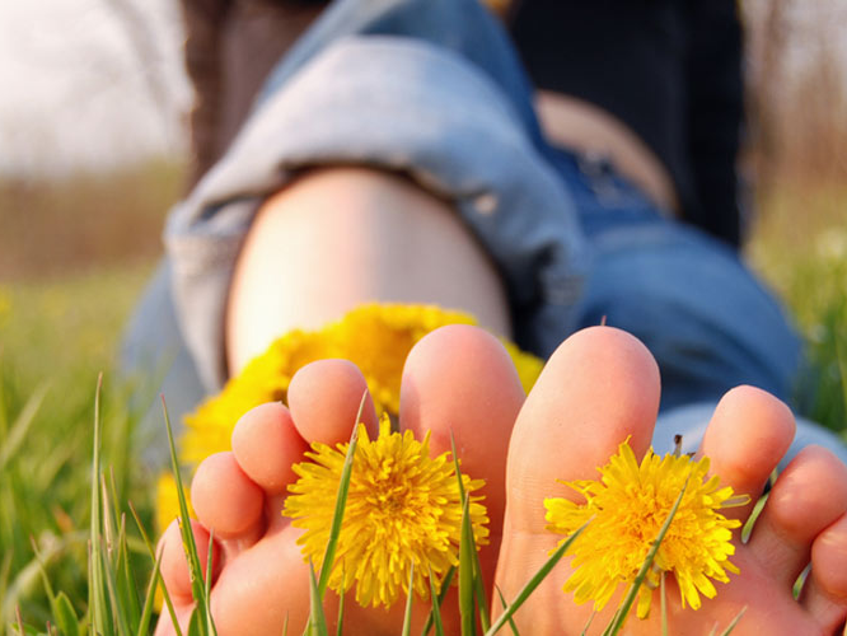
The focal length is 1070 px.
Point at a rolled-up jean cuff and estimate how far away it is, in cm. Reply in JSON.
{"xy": [387, 136], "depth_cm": 41.8}
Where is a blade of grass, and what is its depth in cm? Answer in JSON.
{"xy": [342, 497], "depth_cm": 24.6}
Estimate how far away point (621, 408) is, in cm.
26.0
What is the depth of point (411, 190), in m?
0.431
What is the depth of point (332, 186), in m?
0.424
